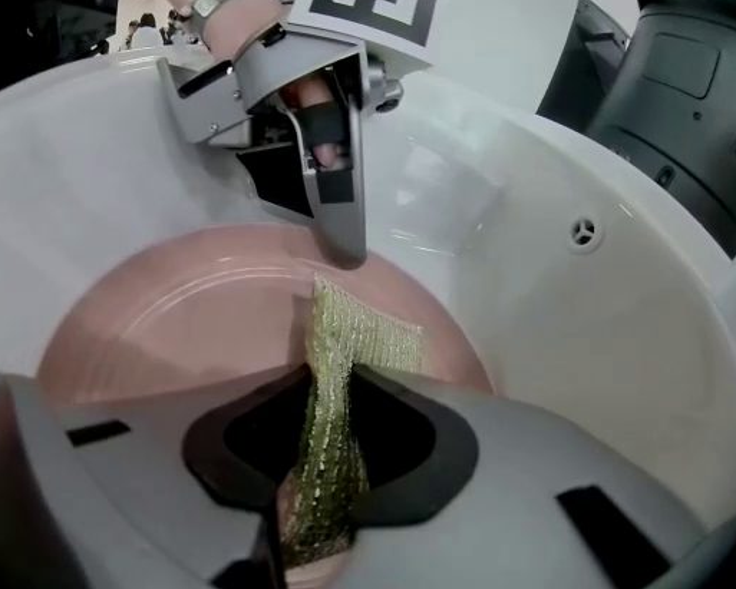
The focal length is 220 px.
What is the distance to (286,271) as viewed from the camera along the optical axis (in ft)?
0.47

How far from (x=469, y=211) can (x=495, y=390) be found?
161mm

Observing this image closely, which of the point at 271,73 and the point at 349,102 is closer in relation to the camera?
the point at 271,73

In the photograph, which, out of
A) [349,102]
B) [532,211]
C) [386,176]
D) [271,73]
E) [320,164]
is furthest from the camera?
[386,176]

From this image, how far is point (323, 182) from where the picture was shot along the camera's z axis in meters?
0.10

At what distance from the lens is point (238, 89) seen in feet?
0.22

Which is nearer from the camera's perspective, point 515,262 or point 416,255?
point 515,262

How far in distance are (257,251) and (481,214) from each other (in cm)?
20.8

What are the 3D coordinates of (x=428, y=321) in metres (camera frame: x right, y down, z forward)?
(0.044, 0.020, 0.157)

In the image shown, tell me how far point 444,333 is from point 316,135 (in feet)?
0.49

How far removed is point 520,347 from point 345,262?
13.0 cm

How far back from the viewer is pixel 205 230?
10.9cm

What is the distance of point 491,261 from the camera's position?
0.18 metres

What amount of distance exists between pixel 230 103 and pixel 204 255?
9.3 centimetres

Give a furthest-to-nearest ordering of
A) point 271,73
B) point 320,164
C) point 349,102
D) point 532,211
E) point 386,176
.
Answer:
point 386,176, point 532,211, point 320,164, point 349,102, point 271,73

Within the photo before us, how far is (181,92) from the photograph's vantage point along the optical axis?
0.06 metres

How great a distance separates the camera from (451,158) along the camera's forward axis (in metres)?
0.18

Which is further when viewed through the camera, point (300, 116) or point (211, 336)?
point (211, 336)

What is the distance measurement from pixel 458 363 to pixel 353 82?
0.17m

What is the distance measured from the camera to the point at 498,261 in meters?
0.17

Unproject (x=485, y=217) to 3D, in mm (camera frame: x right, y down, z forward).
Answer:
(120, -73, 198)

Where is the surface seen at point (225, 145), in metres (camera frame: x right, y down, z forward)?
(-0.080, -0.084, 0.089)

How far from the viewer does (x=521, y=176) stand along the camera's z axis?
164 millimetres
